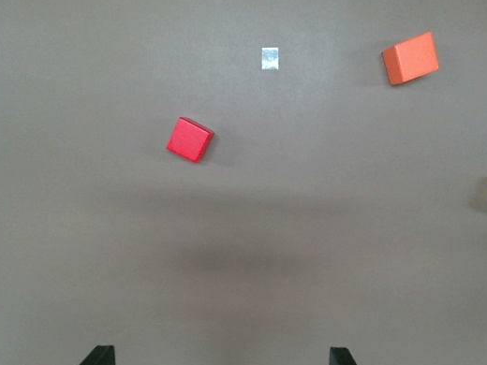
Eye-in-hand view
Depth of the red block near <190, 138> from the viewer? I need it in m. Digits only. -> 0.511
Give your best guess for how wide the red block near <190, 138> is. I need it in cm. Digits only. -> 5.0
